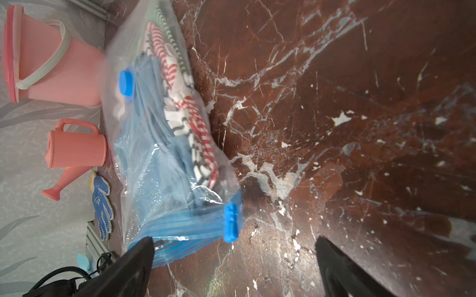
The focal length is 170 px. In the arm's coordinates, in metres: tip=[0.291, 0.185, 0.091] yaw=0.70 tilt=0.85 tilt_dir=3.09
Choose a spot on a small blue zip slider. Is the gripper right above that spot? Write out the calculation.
Small blue zip slider: pixel (230, 236)
Where the gripper would land: (289, 212)
Error right in the picture ≈ -0.033 m
Error up in the picture ≈ -0.016 m
Picture right, in the arm's axes = (cos(yaw), sin(yaw)) = (cos(0.70), sin(0.70)) = (0.765, 0.644)
Picture up, in the arm's axes = (-sin(yaw), cos(yaw)) = (-0.644, 0.765)
Move = error right × picture right + error up × picture up = -0.033 × (0.765, 0.644) + (-0.016) × (-0.644, 0.765) = (-0.015, -0.033) m
Goal = tip + move = (0.291, 0.185) + (-0.015, -0.033) = (0.276, 0.152) m
Length of the move = √((-0.015)² + (-0.033)²) = 0.036 m
Lined up (within 0.02 m)? 0.036 ≥ 0.02, so no
